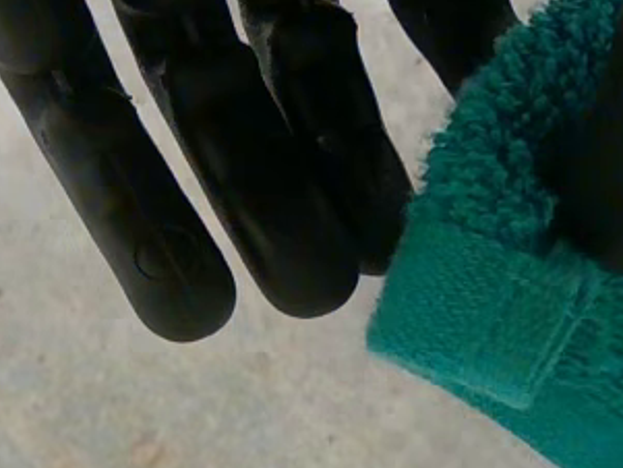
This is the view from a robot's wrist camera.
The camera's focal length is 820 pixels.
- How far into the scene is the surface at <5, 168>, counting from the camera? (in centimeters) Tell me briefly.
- Its depth is about 70.2 centimeters.
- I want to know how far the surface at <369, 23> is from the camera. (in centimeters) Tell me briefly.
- It's about 77.5 centimeters away.
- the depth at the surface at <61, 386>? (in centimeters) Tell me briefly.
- Depth: 65.7 centimeters.
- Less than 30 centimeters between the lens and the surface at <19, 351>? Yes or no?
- no
